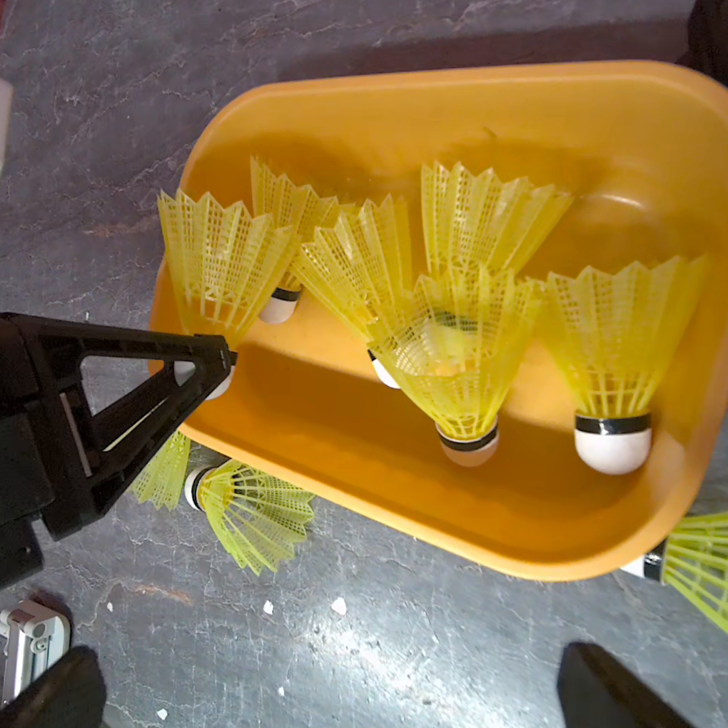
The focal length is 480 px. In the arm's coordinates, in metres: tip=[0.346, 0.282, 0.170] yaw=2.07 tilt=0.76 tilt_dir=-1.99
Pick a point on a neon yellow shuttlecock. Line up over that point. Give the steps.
Neon yellow shuttlecock: pixel (616, 320)
Going straight down, the gripper lands at: (494, 552)
Error right in the picture: about 0.054 m
Error up in the picture: about 0.084 m
Picture right, in the arm's axes = (cos(yaw), sin(yaw)) = (cos(2.07), sin(2.07)) = (-0.479, 0.878)
Picture up, in the arm's axes = (-sin(yaw), cos(yaw)) = (-0.878, -0.479)
Move = error right * picture right + error up * picture up = 0.054 * (-0.479, 0.878) + 0.084 * (-0.878, -0.479) = (-0.100, 0.007) m
New position = tip + move = (0.346, 0.282) + (-0.100, 0.007) = (0.246, 0.289) m
Length of the move = sqrt((-0.100)^2 + 0.007^2) = 0.100 m
Lined up to begin with (within 0.02 m)? 0.100 >= 0.02, so no
